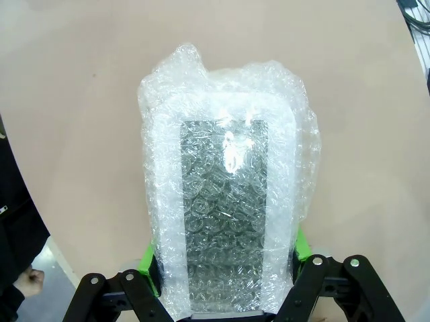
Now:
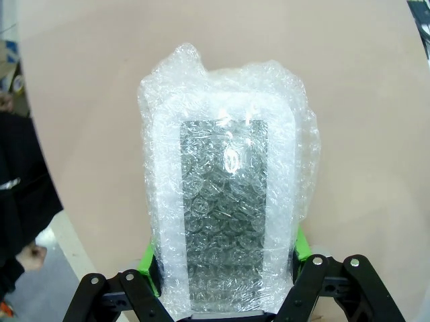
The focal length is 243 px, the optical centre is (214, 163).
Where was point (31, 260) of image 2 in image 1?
[30, 286]
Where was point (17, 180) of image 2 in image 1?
[4, 208]
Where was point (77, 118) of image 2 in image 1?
[51, 142]
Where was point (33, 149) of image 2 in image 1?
[16, 174]
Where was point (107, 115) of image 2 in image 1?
[80, 137]
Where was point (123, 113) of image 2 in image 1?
[96, 134]
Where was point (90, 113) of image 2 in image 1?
[63, 137]
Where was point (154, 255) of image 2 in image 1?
on the gripper
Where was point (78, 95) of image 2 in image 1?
[49, 119]
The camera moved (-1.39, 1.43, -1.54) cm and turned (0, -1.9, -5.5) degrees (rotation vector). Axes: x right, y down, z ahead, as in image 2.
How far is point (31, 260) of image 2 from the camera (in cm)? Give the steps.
Same point in image 1: (30, 286)
Lens distortion: too large to triangulate
Estimated depth ≈ 44.2 cm
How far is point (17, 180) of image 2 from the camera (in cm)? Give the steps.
Same point in image 1: (4, 208)
Lens distortion: too large to triangulate
Estimated depth ≈ 37.1 cm
